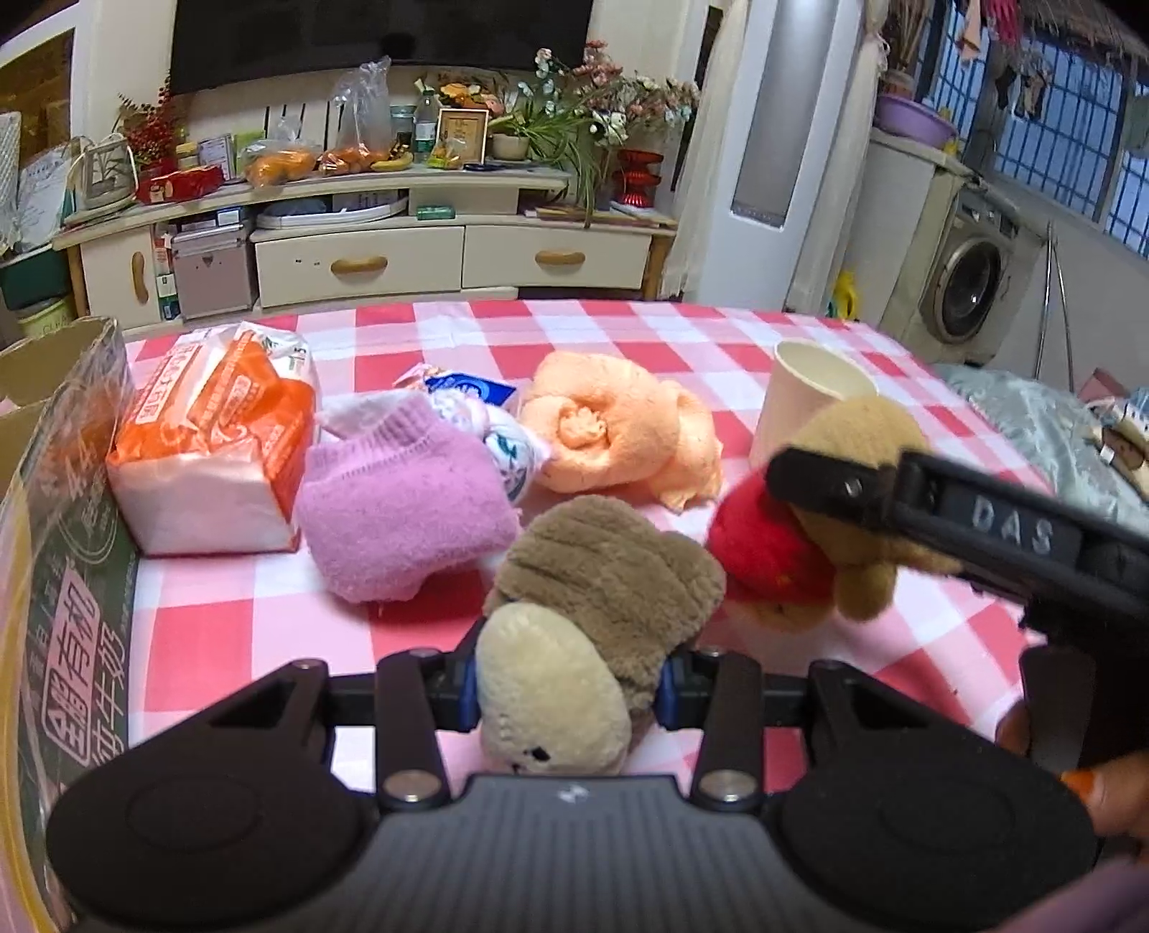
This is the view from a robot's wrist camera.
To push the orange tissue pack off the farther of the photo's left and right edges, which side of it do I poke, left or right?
Left.
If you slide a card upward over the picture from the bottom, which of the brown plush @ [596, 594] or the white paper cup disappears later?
The white paper cup.
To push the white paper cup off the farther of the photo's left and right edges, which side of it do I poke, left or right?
Right.
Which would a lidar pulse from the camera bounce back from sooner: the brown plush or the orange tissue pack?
The brown plush.
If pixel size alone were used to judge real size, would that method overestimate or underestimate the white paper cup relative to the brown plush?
Underestimate.
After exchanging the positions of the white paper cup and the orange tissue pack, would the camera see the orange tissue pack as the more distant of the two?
Yes.
